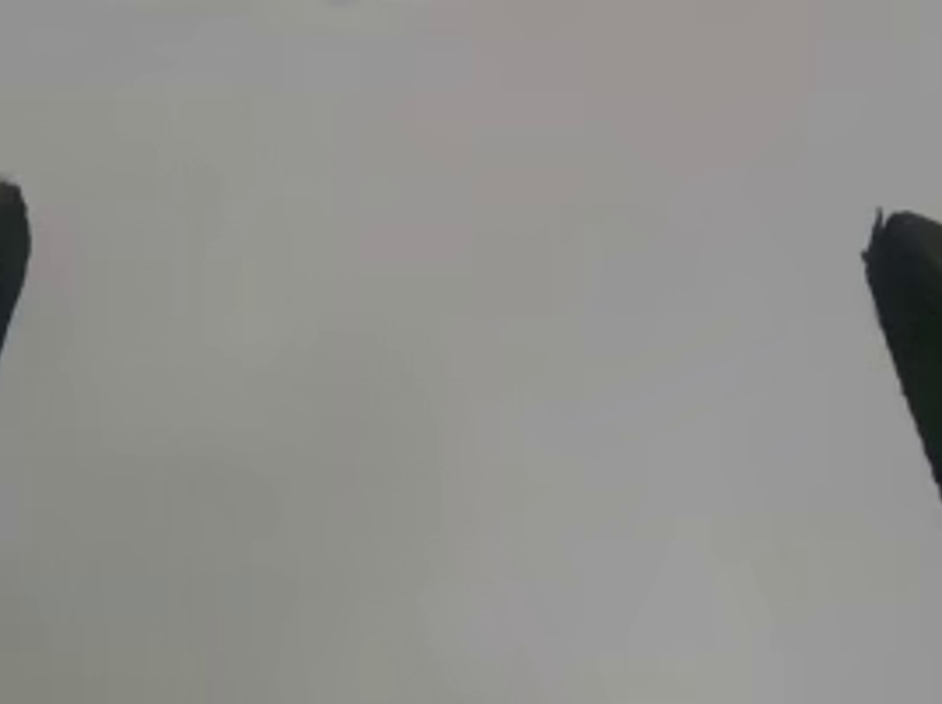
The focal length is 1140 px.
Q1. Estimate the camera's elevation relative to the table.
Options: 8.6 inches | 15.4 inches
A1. 8.6 inches

